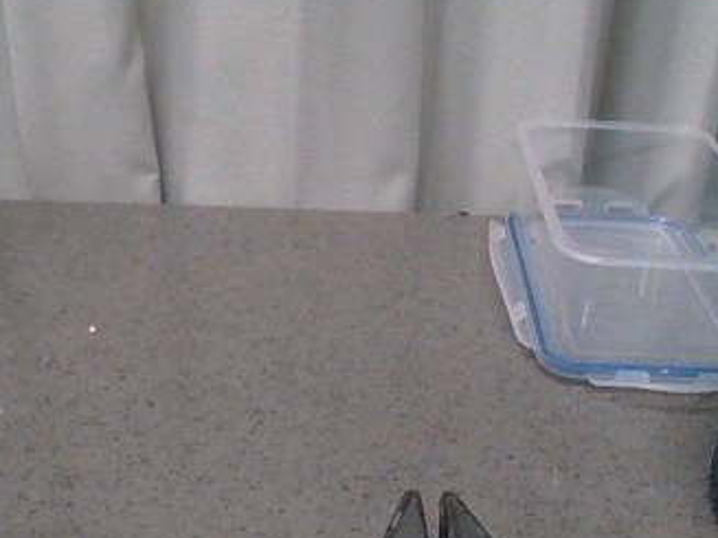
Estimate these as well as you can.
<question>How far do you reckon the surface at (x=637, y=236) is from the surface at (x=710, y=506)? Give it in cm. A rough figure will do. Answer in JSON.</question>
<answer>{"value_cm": 28}</answer>
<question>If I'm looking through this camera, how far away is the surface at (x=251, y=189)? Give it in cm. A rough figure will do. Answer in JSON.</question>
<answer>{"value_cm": 67}</answer>
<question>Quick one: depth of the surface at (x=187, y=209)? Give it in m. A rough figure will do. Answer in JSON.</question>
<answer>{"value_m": 0.67}</answer>
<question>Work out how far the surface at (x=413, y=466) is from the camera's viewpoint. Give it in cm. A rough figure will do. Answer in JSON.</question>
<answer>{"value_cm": 41}</answer>
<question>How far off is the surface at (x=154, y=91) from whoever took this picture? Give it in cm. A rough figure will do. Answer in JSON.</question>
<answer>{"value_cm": 64}</answer>
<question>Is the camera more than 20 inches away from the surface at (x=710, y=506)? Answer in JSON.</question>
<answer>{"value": false}</answer>
